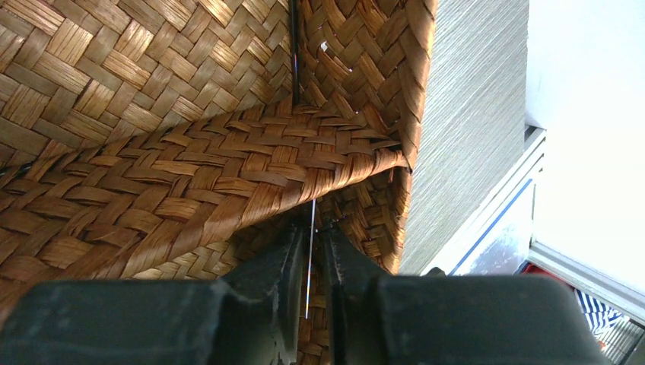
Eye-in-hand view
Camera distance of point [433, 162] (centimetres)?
28.1 centimetres
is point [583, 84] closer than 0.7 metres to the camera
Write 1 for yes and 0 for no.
1
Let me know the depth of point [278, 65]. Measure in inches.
6.1 inches
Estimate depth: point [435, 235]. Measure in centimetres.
34.2 centimetres
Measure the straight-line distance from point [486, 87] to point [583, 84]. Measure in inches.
4.3 inches
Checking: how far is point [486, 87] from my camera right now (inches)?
11.1 inches
